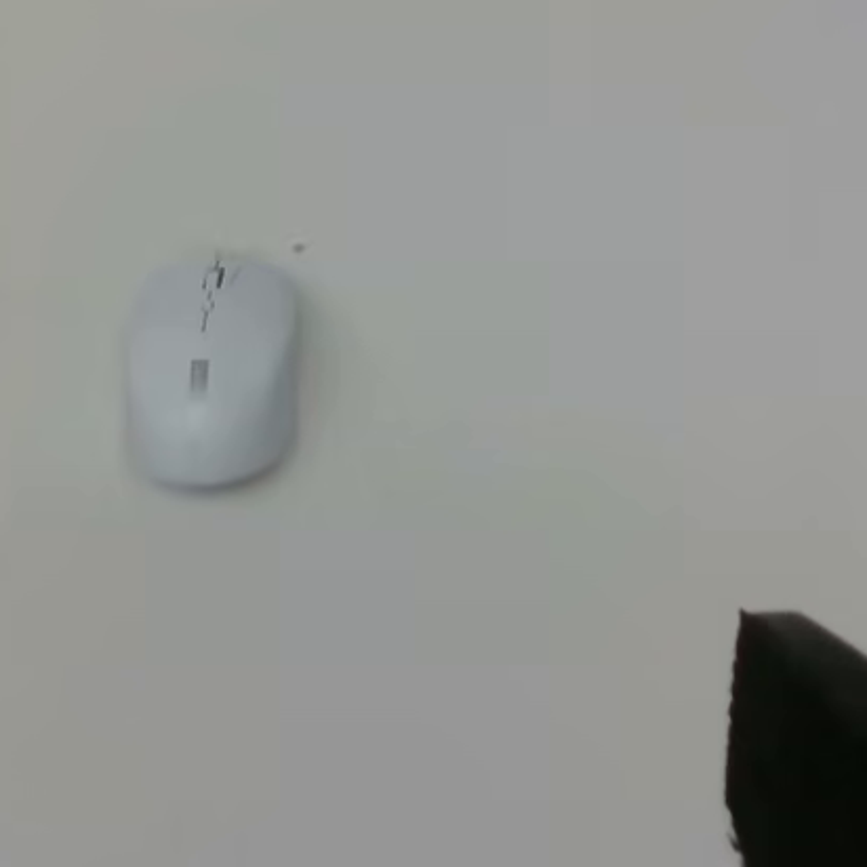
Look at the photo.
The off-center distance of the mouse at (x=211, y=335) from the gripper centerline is 1.8 cm to the left.
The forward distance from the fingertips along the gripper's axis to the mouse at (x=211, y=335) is 30.2 cm.
